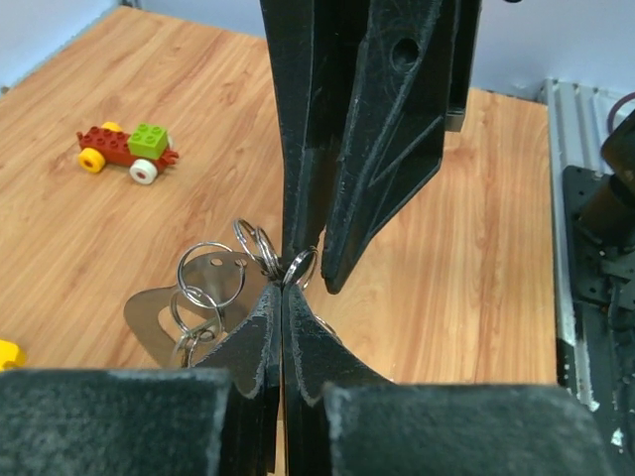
Relative to the camera, pixel (309,323) sits at a depth of 4.2 inches.
From where the picture was taken, pixel (65,257) is about 15.9 inches away.
Measured from the camera, pixel (549,108) is 25.5 inches away.
The vector from pixel (220,388) to pixel (549,108) has a length of 28.9 inches.
The distance from the camera to pixel (589,80) is 27.0 inches.
Behind pixel (300,88), at a greater camera distance, sits pixel (514,103), by 19.7 inches.
The distance from pixel (65,257) to pixel (309,323) is 15.2 inches.
From where the picture was taken, pixel (220,388) is about 1.3 inches away.
